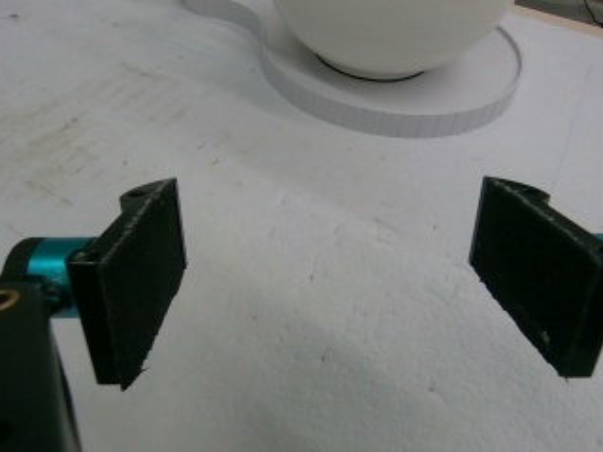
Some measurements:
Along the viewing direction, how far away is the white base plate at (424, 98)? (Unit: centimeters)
22.4
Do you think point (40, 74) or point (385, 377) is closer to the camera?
point (385, 377)
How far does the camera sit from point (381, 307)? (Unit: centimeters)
15.6
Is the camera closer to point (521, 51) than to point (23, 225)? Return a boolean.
false
